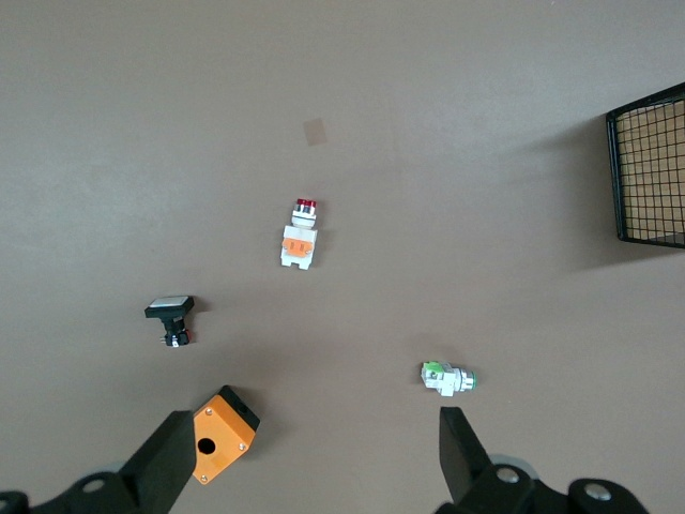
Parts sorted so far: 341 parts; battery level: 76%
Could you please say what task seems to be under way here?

The gripper seems to be getting ready to pick up the small scattered parts, perhaps to put them in the mesh container.

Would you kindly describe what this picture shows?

A robot gripper with dark fingers, one carrying an orange piece, is above a plain greyish surface with three small electrical-looking parts and a black wire-mesh container at the right edge.

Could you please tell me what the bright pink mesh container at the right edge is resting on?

The mesh container is actually black, and it rests on the plain greyish surface.

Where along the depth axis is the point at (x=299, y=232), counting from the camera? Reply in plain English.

The camera is 48.7cm from the point at (x=299, y=232).

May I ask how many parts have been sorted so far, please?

341 parts

